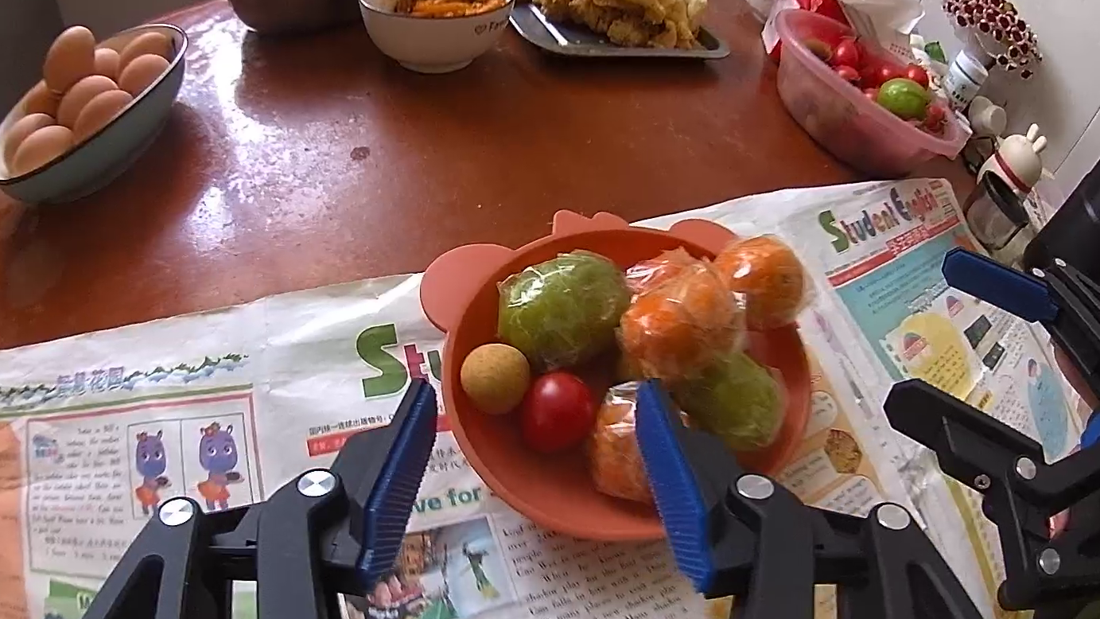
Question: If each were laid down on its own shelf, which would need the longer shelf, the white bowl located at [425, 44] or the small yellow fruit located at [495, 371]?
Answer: the white bowl

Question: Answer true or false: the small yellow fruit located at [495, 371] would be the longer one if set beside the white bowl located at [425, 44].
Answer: false

